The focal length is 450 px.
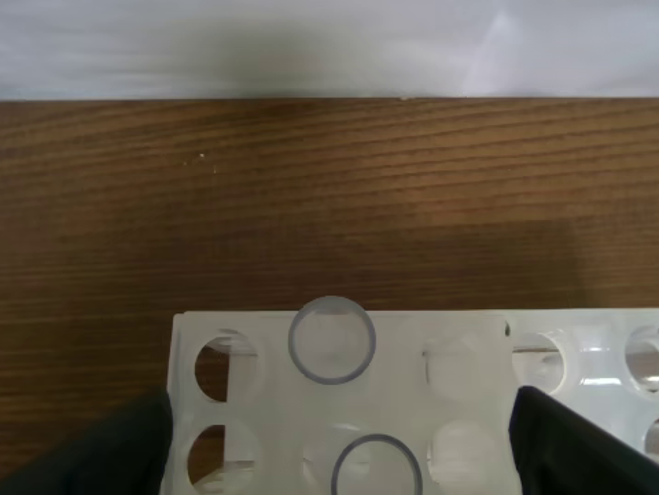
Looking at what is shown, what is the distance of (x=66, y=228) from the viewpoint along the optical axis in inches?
9.02

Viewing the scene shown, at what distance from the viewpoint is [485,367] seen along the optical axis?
0.126m

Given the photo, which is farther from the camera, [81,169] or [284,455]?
[81,169]

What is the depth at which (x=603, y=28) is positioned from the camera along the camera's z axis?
0.708 feet

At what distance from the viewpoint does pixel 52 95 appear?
0.251 metres

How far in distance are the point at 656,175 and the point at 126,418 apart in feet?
0.952

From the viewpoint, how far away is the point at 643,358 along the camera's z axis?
5.06 inches

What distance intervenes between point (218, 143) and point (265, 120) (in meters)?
0.030

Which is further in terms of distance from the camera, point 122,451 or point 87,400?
point 87,400

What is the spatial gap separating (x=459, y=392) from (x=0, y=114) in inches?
10.93

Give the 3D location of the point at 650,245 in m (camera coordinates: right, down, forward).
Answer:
(0.174, -0.001, 0.235)

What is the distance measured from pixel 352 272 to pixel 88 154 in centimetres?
15.7

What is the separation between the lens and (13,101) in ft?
0.828

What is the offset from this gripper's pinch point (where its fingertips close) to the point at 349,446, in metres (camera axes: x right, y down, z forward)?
(0.003, 0.018, 0.023)

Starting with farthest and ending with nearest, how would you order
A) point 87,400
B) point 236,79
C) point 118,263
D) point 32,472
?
1. point 236,79
2. point 118,263
3. point 87,400
4. point 32,472

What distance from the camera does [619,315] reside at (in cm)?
13.1

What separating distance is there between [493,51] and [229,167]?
0.152m

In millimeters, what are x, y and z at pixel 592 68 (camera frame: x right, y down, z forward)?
(146, -100, 242)

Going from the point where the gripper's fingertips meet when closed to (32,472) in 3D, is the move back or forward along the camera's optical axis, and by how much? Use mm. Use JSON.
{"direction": "back", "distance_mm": 34}

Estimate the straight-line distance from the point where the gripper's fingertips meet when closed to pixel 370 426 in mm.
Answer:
31

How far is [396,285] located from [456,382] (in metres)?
0.101

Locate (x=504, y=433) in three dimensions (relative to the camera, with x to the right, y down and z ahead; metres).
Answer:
(0.032, 0.034, 0.081)

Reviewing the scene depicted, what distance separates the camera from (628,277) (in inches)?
8.98

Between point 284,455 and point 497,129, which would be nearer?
point 284,455

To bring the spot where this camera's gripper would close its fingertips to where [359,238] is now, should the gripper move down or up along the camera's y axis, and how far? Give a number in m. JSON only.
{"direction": "up", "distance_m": 0.041}

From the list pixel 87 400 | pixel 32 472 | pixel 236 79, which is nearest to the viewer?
pixel 32 472

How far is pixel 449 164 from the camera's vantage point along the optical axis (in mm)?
247
